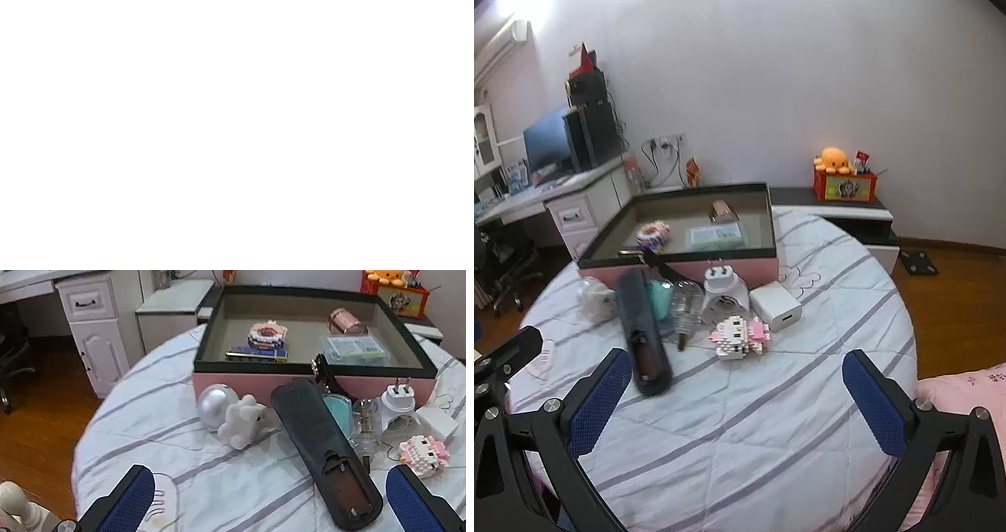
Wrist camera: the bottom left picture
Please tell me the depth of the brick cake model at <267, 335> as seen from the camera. Approx. 388 mm.
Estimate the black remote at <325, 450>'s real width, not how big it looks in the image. Approx. 43 mm.
